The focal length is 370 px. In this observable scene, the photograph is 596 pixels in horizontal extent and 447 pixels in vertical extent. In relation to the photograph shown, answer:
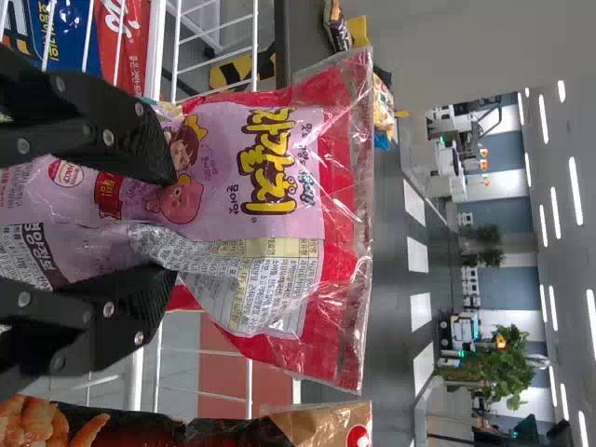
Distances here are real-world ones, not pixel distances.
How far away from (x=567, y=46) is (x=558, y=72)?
161 mm

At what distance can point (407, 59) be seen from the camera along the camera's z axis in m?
1.564

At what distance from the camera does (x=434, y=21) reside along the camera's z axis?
1.377 meters

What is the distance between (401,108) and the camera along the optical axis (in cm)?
191.8

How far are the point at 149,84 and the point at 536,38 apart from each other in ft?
5.286

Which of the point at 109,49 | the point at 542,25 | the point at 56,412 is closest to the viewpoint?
the point at 56,412

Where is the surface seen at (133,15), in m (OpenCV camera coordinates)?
(-0.141, -0.173, 0.304)

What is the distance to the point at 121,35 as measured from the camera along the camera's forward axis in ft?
0.958

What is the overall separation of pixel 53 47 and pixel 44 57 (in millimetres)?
19

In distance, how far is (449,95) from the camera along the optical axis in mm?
1774

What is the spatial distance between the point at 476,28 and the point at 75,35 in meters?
1.503

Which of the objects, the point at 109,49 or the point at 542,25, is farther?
the point at 542,25

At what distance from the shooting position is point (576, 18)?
1296 millimetres

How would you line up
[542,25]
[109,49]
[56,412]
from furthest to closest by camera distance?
[542,25], [109,49], [56,412]

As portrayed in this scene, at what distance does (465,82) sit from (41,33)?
1.761 m

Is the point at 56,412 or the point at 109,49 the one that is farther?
the point at 109,49

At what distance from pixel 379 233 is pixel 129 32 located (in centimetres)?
410.0

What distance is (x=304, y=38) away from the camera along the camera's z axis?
1044mm

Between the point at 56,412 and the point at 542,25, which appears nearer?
the point at 56,412

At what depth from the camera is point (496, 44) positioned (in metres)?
1.443

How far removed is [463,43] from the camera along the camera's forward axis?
145.5 centimetres

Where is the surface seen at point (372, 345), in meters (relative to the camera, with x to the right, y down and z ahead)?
(0.724, 1.269, 3.747)

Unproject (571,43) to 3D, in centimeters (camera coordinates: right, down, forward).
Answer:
(104.0, -69.0, 140.6)
